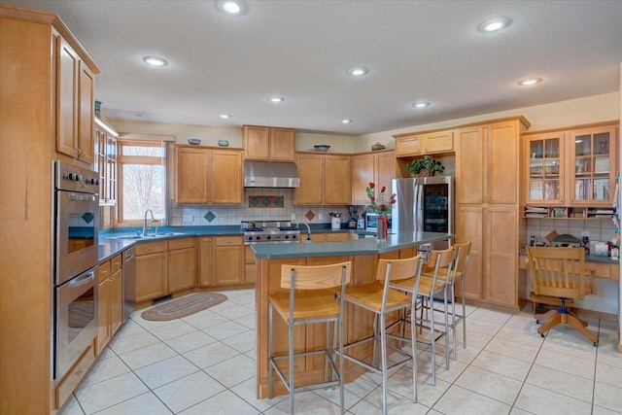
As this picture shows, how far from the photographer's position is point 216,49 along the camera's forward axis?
8.57 ft

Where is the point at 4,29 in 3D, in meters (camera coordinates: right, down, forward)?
(-1.68, -0.98, 1.74)

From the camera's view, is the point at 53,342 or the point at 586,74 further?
the point at 586,74

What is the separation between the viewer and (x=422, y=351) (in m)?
2.89

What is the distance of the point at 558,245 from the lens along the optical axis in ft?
12.4

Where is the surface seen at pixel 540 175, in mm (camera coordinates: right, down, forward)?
(2826, -394, 3898)

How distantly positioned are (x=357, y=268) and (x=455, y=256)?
3.32 feet

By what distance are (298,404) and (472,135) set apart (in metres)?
3.74

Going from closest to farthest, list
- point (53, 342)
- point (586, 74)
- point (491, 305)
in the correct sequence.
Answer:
point (53, 342), point (586, 74), point (491, 305)

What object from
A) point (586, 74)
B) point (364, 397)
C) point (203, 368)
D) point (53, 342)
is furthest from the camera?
point (586, 74)

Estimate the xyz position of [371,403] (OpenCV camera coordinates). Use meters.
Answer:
(0.41, 1.32, 2.14)

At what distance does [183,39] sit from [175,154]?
272 centimetres

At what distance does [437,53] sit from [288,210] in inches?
144

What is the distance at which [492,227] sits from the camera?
4008 millimetres

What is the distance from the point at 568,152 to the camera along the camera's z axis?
12.1 feet

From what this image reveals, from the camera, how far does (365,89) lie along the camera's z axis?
140 inches

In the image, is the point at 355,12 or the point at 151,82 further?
the point at 151,82

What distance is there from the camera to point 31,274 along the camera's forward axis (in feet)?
5.85

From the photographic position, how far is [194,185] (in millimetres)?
4918

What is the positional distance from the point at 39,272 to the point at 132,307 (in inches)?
86.0

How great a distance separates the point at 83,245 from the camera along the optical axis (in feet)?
7.22

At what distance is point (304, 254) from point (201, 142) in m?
3.81

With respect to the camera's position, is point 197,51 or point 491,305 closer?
point 197,51
